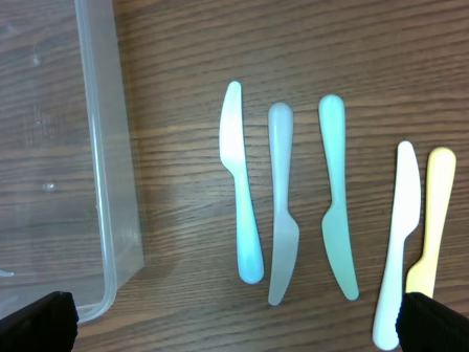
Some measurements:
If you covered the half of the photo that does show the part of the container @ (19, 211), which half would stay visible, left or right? Right
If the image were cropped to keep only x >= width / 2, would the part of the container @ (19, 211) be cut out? Yes
